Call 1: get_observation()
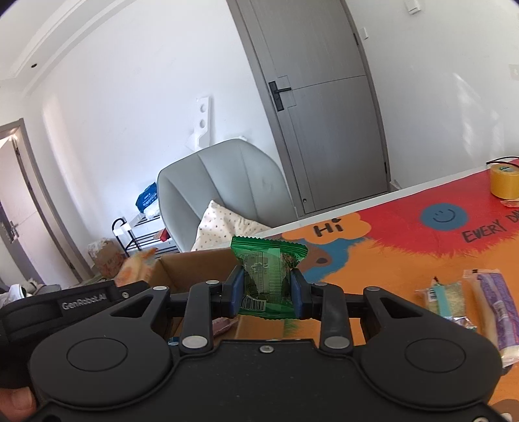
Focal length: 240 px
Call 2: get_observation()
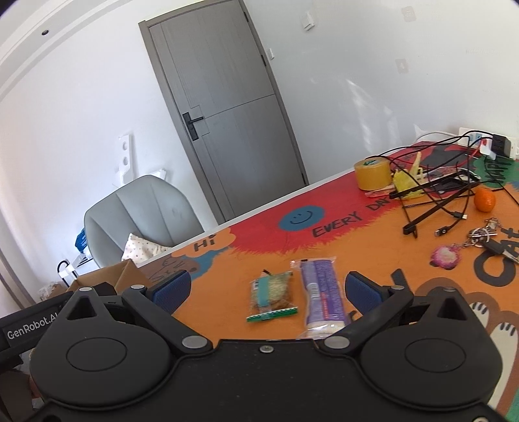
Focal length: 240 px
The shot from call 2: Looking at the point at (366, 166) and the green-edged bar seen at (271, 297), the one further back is the point at (366, 166).
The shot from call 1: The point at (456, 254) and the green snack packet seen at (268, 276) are 31 cm apart.
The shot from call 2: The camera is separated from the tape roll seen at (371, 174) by 47 cm.
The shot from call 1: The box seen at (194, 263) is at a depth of 30 cm.
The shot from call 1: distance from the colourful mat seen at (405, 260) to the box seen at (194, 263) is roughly 29 cm
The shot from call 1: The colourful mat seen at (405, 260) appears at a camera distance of 30 cm.
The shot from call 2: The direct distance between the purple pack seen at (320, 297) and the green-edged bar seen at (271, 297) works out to 7 cm.
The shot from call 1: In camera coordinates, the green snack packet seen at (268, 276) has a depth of 12 cm.
